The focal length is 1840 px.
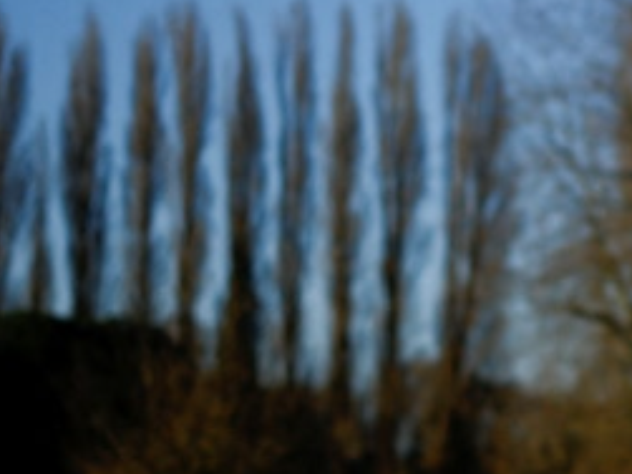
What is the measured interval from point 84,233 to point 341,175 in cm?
889

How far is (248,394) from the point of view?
845 inches

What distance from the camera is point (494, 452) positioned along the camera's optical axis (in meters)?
62.8

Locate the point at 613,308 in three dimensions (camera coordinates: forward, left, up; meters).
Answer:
(35.24, -5.73, -1.38)

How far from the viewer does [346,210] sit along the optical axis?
6172 centimetres

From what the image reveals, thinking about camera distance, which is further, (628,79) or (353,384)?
(353,384)

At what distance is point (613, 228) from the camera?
115 ft

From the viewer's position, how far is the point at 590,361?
35257mm

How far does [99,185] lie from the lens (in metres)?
59.5

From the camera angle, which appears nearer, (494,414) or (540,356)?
(540,356)

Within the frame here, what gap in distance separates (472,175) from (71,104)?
13360mm

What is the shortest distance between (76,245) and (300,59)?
1063 cm

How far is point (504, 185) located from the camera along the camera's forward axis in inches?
2432

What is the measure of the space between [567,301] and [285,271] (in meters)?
26.3

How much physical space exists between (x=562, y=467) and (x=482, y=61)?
14.5 meters

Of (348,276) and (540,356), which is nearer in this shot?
(540,356)

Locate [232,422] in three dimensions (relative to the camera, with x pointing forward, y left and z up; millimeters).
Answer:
(21181, 949, -2119)

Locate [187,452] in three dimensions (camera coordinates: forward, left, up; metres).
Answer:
(20.93, 1.45, -2.43)

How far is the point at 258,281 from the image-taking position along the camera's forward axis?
195 feet

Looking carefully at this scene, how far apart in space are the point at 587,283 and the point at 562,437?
28.7ft

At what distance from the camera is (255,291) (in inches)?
2323
